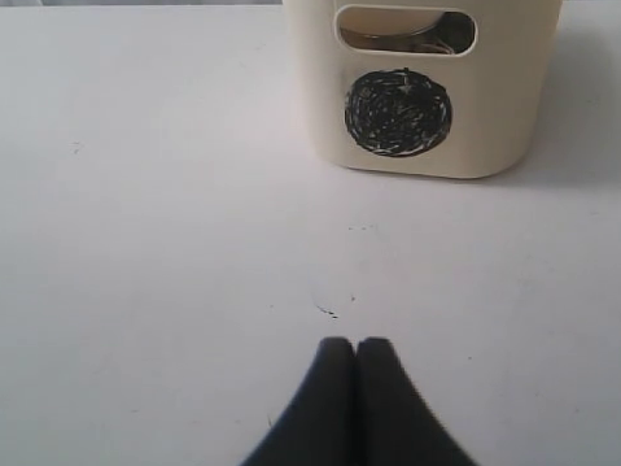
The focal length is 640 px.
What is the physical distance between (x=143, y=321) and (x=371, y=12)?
212 mm

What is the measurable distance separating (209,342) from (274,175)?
147 millimetres

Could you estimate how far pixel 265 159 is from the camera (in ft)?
1.494

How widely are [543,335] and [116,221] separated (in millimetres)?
264

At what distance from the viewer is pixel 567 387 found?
28.8 cm

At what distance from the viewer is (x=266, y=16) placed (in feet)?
2.175

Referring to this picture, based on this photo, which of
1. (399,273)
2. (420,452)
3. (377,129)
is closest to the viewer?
(420,452)

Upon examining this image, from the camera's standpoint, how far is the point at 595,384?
288mm

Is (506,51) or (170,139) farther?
(170,139)

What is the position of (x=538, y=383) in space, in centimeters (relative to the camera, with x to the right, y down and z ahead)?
(10.5, 6.9, 29.1)

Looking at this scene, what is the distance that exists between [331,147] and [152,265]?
0.139 meters

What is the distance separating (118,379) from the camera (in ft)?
1.032

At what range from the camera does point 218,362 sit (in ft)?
1.039

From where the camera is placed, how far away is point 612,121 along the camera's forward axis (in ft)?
1.507

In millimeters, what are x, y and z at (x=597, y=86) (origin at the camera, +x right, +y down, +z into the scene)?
(231, -118, 502)

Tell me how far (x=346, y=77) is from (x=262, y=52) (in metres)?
0.238

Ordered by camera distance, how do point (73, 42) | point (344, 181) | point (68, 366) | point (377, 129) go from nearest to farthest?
point (68, 366)
point (377, 129)
point (344, 181)
point (73, 42)

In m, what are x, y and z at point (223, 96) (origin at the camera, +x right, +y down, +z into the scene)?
(-0.072, -0.113, 0.533)

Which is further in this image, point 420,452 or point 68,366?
point 68,366

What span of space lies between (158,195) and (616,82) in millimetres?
368

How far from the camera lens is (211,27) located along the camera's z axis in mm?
648

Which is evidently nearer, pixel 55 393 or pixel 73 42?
pixel 55 393

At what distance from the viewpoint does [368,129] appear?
401 millimetres
